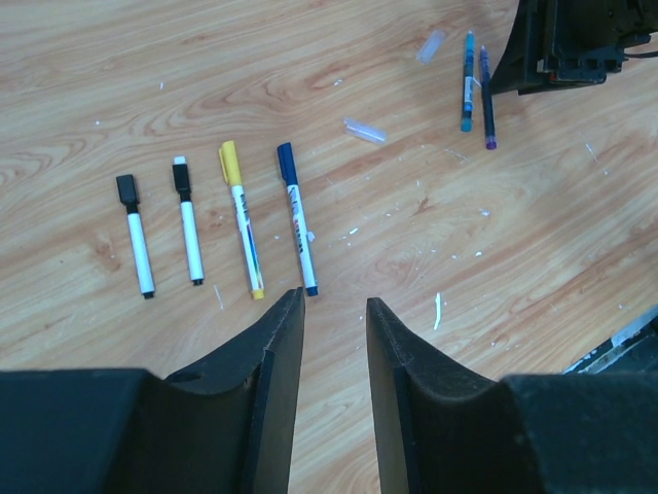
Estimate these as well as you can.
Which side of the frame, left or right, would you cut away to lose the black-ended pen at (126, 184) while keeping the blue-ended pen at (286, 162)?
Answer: left
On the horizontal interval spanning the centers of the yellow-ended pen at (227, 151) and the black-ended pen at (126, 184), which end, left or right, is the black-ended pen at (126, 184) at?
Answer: left
